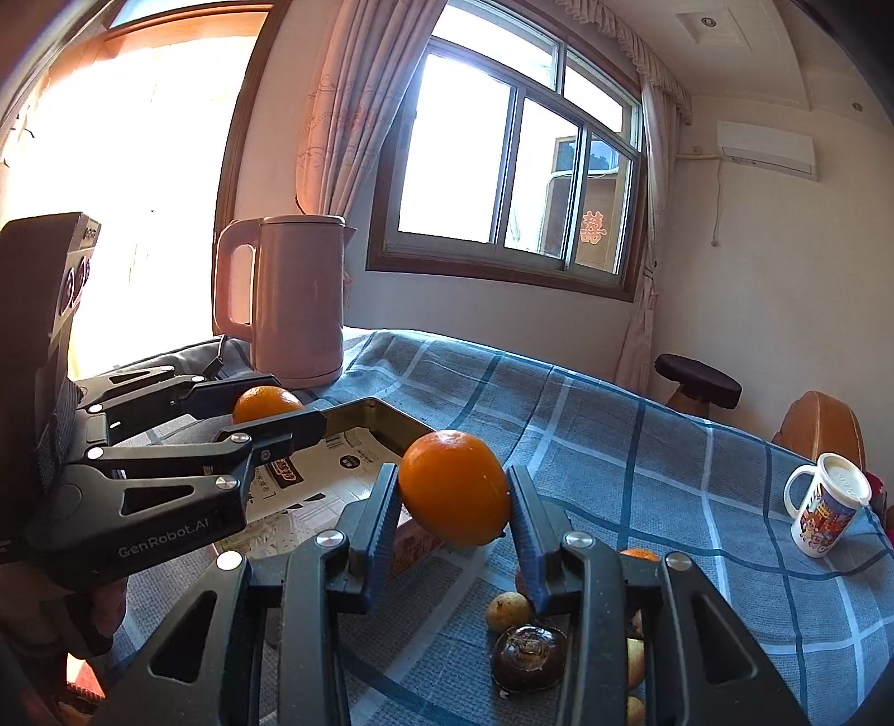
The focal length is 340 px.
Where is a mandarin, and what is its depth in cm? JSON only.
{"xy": [451, 479], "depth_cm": 9.9}
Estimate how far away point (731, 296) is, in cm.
168.0
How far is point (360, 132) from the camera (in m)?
0.816
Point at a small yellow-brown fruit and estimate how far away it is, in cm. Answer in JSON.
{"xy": [507, 611], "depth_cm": 16.0}
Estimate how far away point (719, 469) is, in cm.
31.1
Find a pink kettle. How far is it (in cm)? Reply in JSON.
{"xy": [293, 331], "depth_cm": 41.0}
